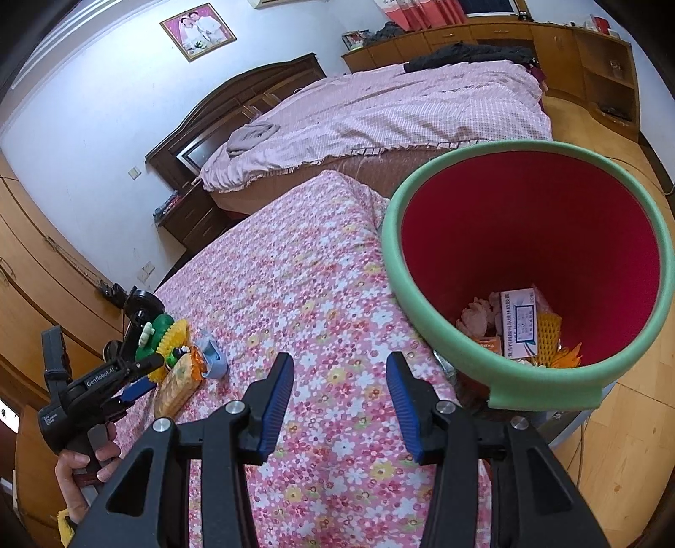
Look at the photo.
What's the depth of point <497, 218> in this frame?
It's roughly 10.0 inches from the lens.
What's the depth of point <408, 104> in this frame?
It's roughly 22.3 inches from the lens.
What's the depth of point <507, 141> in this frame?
It's roughly 7.6 inches from the lens.
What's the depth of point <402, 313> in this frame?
It's roughly 6.7 inches from the lens.
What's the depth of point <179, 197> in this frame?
It's roughly 62.7 inches from the lens.
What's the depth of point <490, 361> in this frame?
It's roughly 4.4 inches from the lens.
